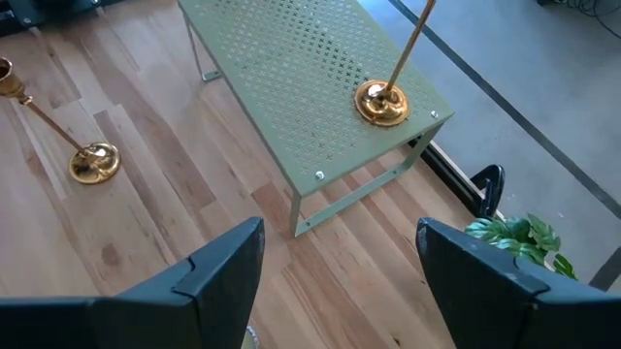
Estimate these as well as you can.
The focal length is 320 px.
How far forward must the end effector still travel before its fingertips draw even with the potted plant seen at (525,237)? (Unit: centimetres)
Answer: The potted plant seen at (525,237): 22.9 centimetres.
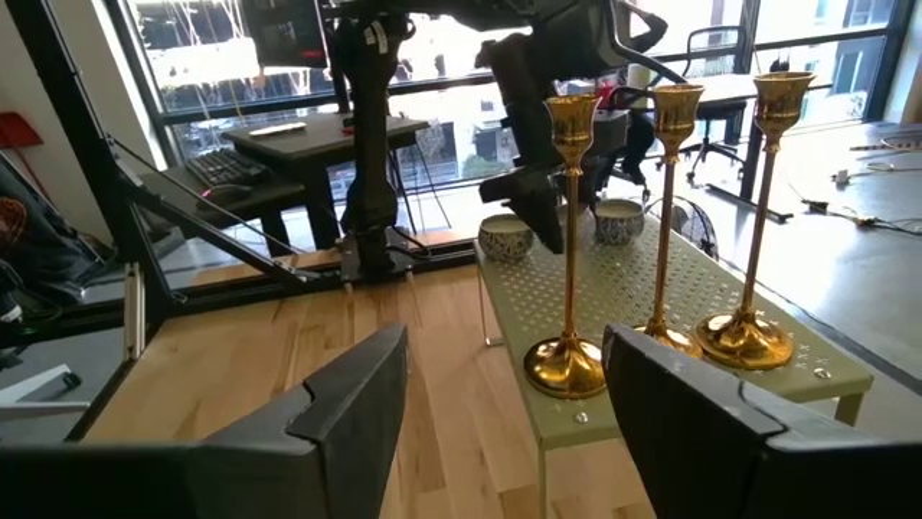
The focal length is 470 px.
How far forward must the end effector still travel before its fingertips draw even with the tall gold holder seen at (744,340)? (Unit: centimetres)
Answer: The tall gold holder seen at (744,340): 19.9 centimetres.
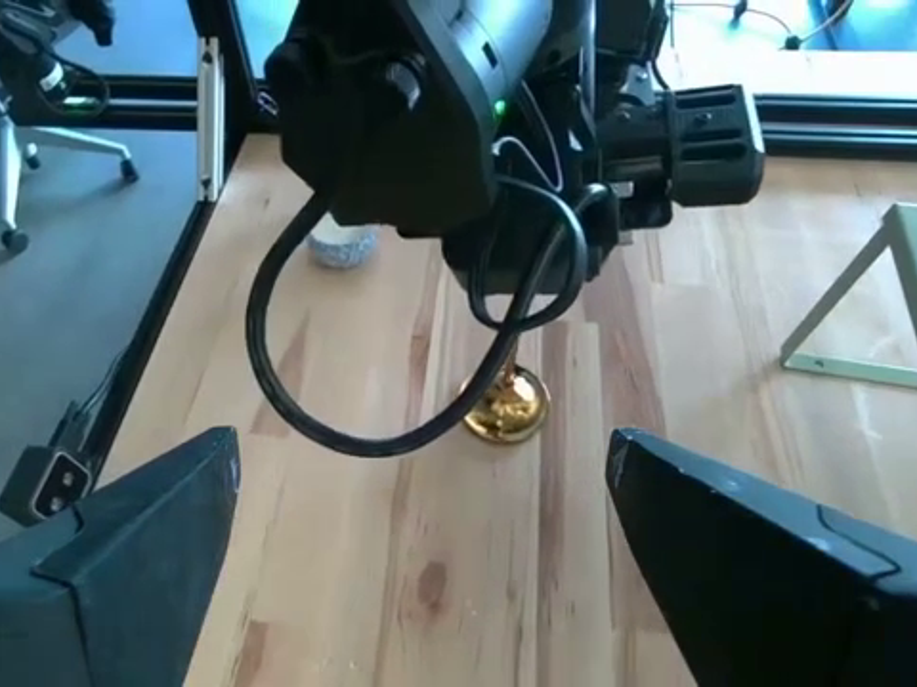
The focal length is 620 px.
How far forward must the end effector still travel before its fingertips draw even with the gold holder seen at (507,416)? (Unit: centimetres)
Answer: The gold holder seen at (507,416): 30.7 centimetres.
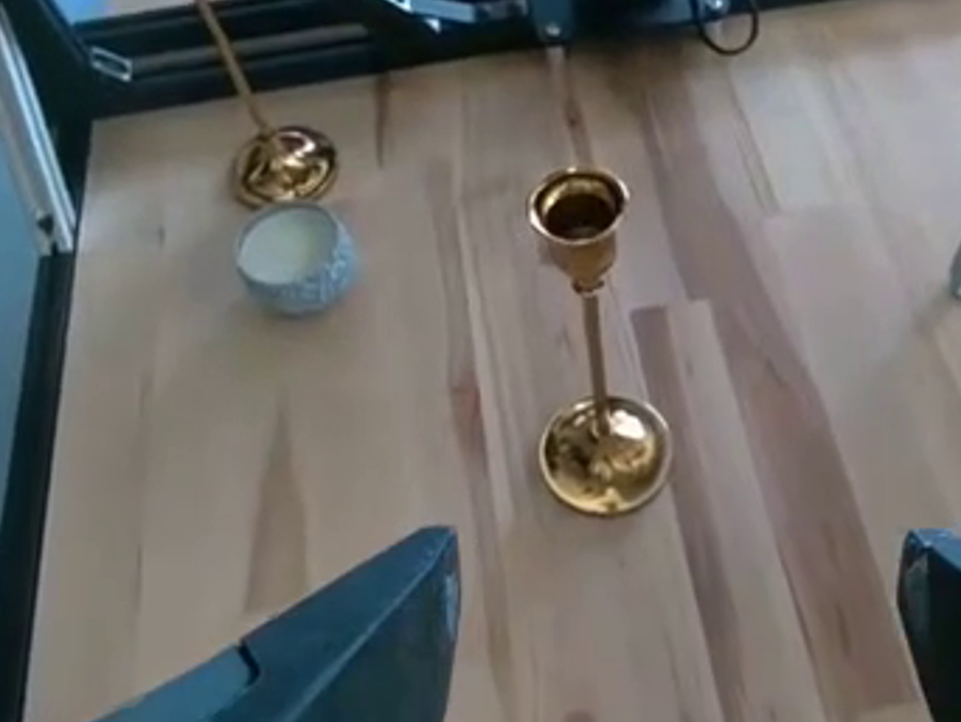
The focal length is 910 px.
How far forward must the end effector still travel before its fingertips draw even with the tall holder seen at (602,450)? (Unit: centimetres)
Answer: The tall holder seen at (602,450): 32.3 centimetres.
